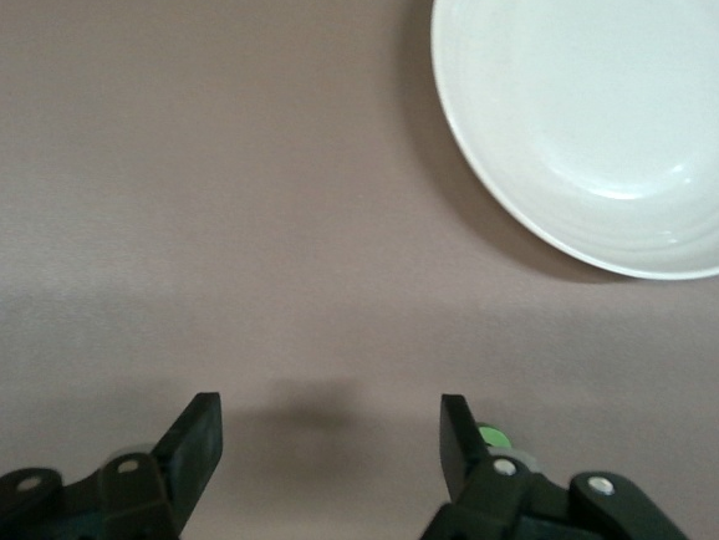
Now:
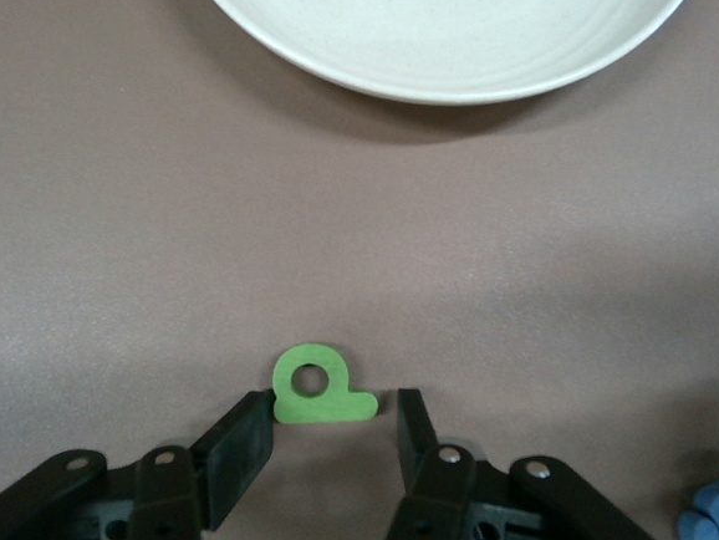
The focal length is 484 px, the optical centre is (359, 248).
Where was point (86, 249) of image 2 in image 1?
[325, 324]
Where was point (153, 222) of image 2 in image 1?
[378, 311]
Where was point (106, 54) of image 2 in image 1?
[355, 165]
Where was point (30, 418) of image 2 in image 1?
[272, 448]
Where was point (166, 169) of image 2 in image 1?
[392, 270]
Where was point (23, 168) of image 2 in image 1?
[282, 249]
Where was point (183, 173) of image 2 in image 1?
[404, 276]
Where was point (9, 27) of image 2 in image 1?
[282, 129]
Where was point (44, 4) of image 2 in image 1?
[310, 114]
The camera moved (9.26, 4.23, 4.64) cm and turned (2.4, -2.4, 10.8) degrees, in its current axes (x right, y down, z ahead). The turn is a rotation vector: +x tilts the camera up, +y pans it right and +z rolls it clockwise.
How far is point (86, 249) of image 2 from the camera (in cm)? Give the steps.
In image 1: (325, 324)
Lens distortion: small
With the camera's turn undone = (325, 324) rotated by (-2.4, 2.4, -10.8) degrees = (362, 348)
Disparity in x = 362 - 86 = 276 px
Pixels from centre = 362 - 359 = 3 px
Depth = (focal length * move right - pixels from centre * move ahead) / disparity = (484 * 9.26 - 3 * 4.64) / 276 = (4481.84 - 13.92) / 276 = 4467.92 / 276 = 16.2 cm
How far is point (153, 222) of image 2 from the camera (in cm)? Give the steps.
In image 1: (378, 311)
Lens distortion: small
With the camera's turn undone = (378, 311) rotated by (-2.4, 2.4, -10.8) degrees = (412, 325)
Disparity in x = 412 - 153 = 259 px
Pixels from centre = 412 - 359 = 53 px
Depth = (focal length * move right - pixels from centre * move ahead) / disparity = (484 * 9.26 - 53 * 4.64) / 259 = (4481.84 - 245.92) / 259 = 4235.92 / 259 = 16.4 cm
